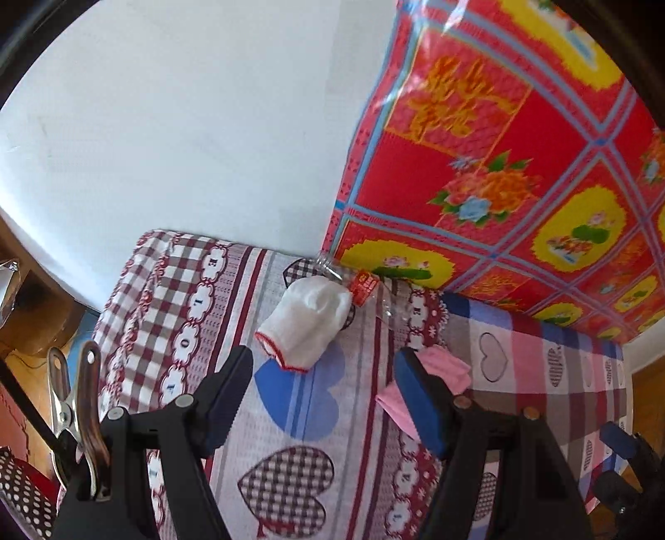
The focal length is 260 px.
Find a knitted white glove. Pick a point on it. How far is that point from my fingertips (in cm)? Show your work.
Where the fingertips would meet: pixel (323, 348), depth ≈ 13.1 cm
Knitted white glove: pixel (305, 328), depth ≈ 18.1 cm
Ahead = object depth - fingertip depth = 18.1 - 13.1 = 5.0 cm
Right of the fingertips ≈ -1.3 cm
Down from the fingertips ≈ -0.1 cm
Distance = √(ahead² + right² + down²) = √(5.0² + (-1.3)² + (-0.1)²) = 5.2 cm
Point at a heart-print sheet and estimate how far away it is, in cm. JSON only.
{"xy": [299, 424], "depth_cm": 16.3}
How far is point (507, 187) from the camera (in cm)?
14.3
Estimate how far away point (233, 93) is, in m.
0.14
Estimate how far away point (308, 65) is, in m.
0.12
